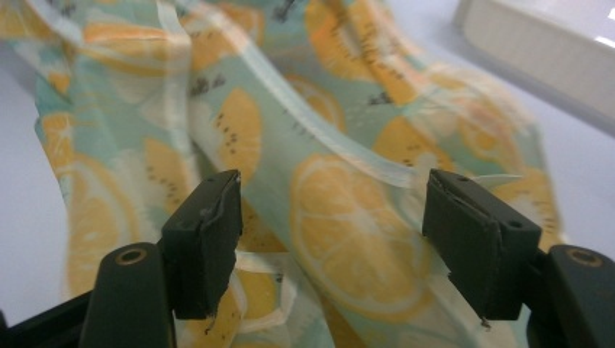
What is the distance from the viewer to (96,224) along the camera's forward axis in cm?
11.4

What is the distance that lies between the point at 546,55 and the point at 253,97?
0.618 ft

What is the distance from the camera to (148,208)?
0.115m

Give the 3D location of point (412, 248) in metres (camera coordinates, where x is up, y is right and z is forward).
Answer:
(-0.023, 0.032, 0.095)

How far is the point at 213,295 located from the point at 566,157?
20.5 cm

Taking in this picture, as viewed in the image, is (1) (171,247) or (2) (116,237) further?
(2) (116,237)

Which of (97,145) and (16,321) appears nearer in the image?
(97,145)

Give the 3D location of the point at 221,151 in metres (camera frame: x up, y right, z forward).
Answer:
(0.009, -0.033, 0.123)

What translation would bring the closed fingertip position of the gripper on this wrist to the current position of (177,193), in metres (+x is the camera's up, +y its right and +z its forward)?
(-0.001, -0.057, 0.005)

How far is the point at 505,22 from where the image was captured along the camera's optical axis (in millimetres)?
199

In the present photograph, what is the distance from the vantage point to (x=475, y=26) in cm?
21.6

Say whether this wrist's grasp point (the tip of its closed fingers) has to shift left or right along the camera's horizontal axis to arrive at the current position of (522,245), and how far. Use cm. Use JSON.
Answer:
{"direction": "right", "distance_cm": 3.6}

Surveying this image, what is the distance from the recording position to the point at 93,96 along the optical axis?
136 mm

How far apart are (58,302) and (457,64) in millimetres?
275

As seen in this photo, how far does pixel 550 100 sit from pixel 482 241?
0.609ft

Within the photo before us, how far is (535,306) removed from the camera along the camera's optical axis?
0.211 ft

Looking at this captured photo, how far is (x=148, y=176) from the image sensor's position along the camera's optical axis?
12.0 centimetres

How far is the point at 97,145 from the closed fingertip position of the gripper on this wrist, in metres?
0.096

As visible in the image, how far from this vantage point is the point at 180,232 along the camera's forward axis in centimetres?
6.5

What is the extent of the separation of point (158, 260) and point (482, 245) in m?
0.070

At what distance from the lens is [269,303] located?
0.120 meters

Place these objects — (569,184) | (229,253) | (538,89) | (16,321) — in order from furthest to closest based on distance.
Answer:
(538,89) > (569,184) > (16,321) > (229,253)

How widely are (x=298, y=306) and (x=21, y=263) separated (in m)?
0.150

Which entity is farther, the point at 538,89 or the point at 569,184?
the point at 538,89

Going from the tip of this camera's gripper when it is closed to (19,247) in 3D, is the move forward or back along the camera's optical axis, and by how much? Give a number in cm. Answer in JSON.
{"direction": "forward", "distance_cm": 5.3}

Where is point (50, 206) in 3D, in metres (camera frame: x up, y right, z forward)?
(-0.019, -0.145, 0.176)

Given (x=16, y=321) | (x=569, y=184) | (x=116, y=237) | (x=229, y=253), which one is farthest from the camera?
(x=569, y=184)
